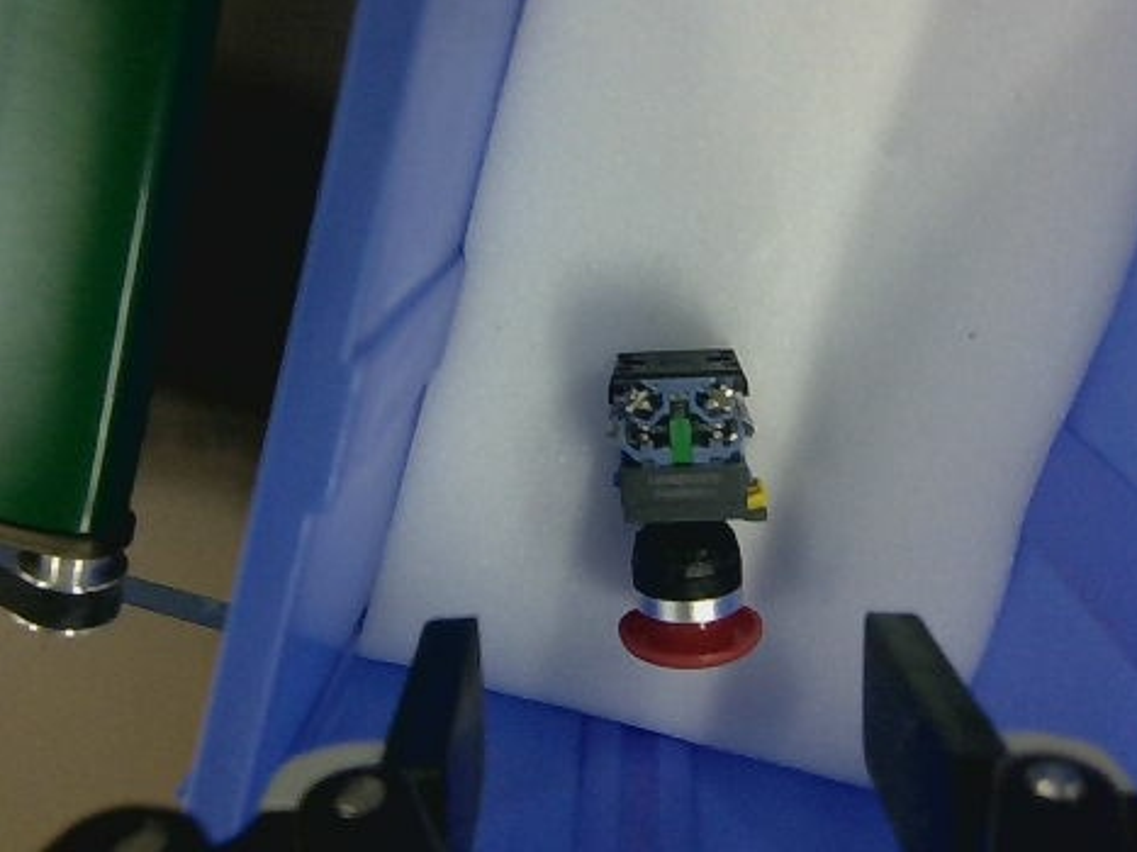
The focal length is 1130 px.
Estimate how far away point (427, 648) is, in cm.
14.6
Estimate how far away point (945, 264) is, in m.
0.306
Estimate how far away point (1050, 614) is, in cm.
29.7
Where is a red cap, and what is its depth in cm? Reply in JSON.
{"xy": [675, 646], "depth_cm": 29.0}
